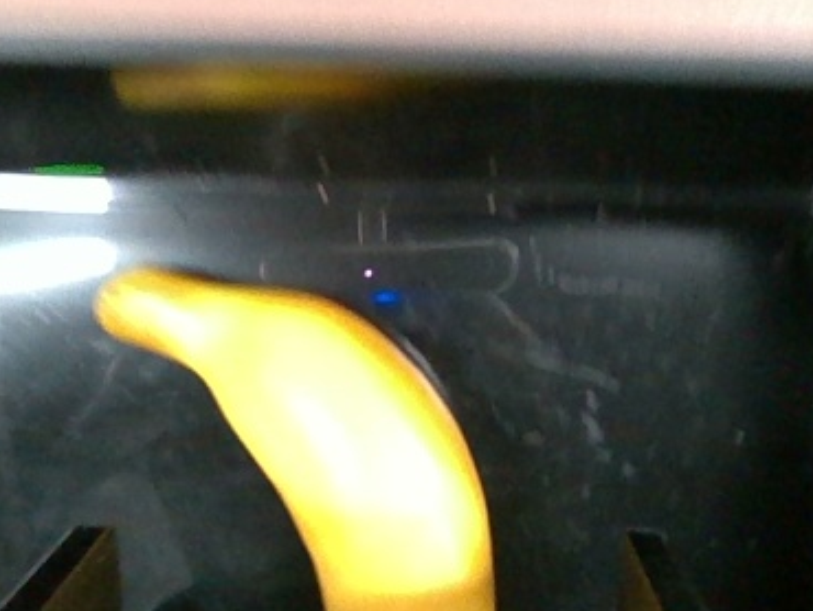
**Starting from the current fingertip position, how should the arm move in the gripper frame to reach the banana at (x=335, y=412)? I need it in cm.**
left 0.7, up 3.1, forward 0.5

